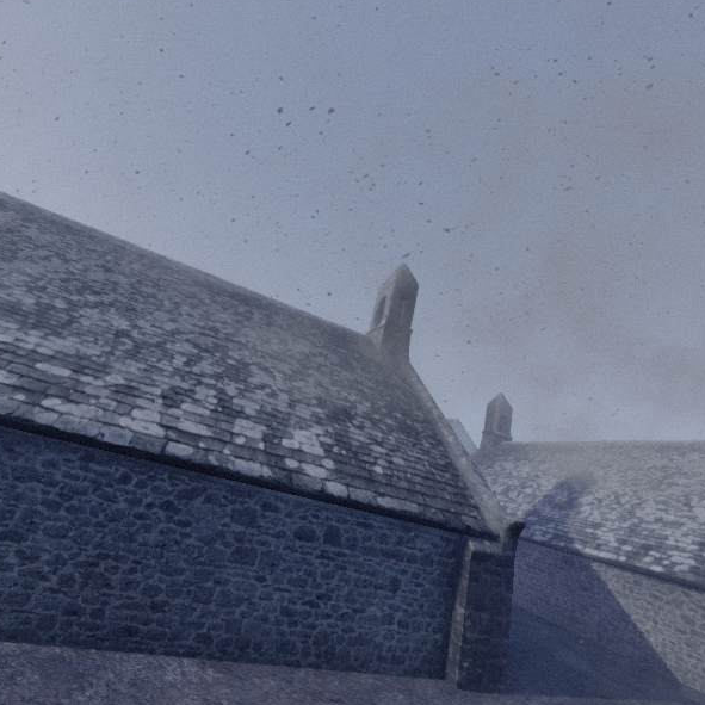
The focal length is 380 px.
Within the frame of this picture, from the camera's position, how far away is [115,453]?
6.35 m

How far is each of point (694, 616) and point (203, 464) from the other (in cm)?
1562

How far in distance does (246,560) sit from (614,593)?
14.6 metres

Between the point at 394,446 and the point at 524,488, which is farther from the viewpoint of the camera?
the point at 524,488

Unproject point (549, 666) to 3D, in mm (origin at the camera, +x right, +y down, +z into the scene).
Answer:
(5184, 8282, 10301)

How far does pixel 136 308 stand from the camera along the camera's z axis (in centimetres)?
980

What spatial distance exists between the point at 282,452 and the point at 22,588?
429 centimetres

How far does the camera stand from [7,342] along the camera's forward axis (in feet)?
22.6

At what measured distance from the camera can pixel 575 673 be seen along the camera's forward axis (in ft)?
33.7

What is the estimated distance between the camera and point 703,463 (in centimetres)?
1752

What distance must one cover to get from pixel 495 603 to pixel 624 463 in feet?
53.6

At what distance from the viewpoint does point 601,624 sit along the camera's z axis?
47.0 ft

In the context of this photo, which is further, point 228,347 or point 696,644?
point 696,644

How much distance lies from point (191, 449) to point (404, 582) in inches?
199

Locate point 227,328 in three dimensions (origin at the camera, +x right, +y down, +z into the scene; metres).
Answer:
(-3.68, -0.70, 11.12)

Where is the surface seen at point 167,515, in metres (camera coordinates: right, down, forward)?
(-3.13, 2.76, 6.44)

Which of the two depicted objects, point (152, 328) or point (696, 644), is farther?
point (696, 644)

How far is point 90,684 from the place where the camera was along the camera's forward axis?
493 cm

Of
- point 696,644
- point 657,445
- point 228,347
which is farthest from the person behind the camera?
point 657,445

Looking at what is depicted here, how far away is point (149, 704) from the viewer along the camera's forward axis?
485 cm

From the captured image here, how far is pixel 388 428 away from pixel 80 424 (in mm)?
7052

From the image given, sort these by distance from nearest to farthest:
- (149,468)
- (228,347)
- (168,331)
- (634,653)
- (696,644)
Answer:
(149,468), (168,331), (228,347), (696,644), (634,653)

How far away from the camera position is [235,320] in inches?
465
